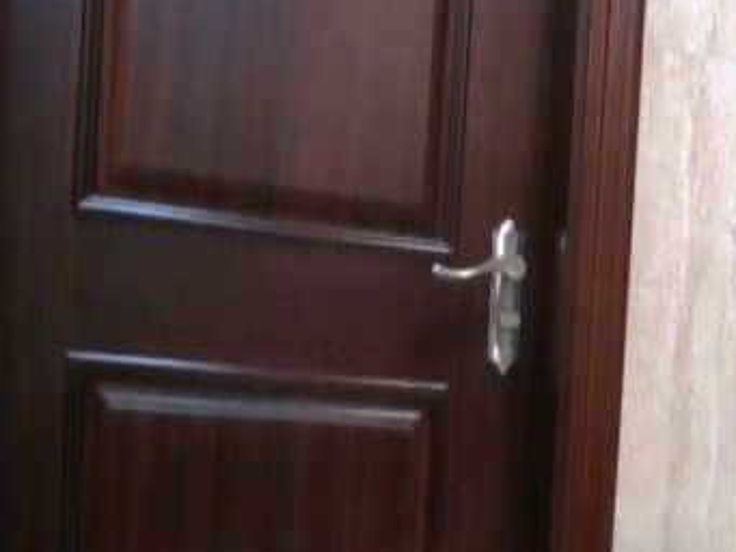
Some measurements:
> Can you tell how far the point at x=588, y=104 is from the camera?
32 inches
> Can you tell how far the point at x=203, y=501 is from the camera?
34 inches
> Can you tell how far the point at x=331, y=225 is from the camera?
35 inches
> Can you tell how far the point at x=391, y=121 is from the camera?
36 inches
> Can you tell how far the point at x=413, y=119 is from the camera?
36 inches
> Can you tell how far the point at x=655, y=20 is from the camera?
32 inches
